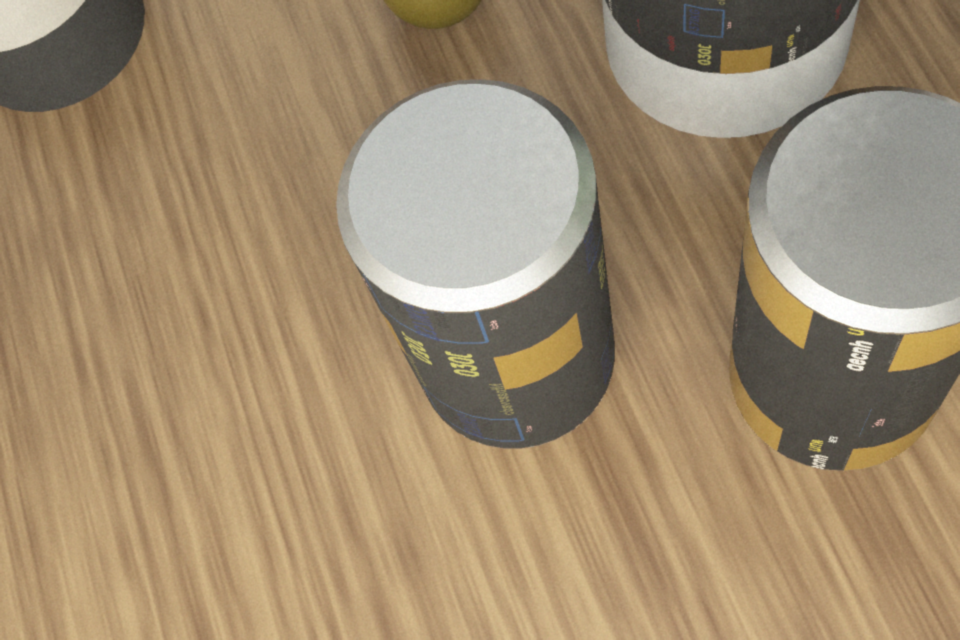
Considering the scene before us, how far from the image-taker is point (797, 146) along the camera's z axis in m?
0.304

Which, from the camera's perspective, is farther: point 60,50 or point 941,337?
point 60,50

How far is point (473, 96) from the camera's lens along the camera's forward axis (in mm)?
322

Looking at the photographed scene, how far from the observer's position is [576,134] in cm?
31.7

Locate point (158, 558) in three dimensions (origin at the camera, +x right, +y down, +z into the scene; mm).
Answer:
(-106, 79, 415)

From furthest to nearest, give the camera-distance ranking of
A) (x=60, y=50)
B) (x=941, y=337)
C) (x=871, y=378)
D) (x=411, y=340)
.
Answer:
(x=60, y=50) > (x=411, y=340) > (x=871, y=378) > (x=941, y=337)

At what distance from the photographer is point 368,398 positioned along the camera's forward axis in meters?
0.426

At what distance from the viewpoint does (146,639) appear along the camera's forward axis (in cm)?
40.5

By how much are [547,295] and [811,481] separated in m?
0.133

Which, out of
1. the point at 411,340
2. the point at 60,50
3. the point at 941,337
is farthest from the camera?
the point at 60,50

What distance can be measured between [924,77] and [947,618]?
189 millimetres

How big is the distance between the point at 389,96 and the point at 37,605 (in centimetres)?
21.8

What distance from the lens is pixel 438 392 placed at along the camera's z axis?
375 millimetres

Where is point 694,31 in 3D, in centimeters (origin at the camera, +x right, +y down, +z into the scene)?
(6.7, -9.0, 39.2)

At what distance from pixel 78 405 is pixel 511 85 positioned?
0.209m

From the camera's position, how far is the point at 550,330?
33.0cm

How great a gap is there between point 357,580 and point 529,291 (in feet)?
0.470

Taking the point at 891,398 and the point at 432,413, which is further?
the point at 432,413

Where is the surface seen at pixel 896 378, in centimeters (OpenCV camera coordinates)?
(10.4, 1.5, 31.4)

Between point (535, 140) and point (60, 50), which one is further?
point (60, 50)

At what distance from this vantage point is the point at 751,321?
336mm

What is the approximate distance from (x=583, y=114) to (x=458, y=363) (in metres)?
0.153

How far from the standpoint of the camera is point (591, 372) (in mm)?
380
